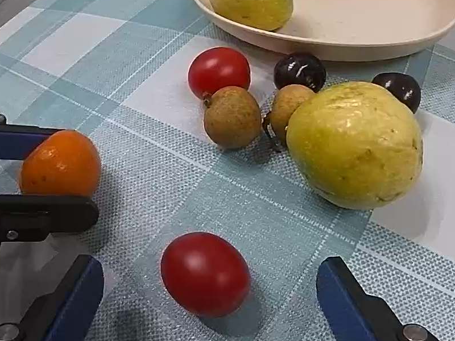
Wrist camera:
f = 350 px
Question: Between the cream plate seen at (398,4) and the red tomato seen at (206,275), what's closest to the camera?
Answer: Looks like the red tomato.

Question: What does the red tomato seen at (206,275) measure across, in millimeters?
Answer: Something like 32 millimeters.

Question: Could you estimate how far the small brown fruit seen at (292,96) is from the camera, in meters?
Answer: The camera is 0.149 meters from the small brown fruit seen at (292,96).

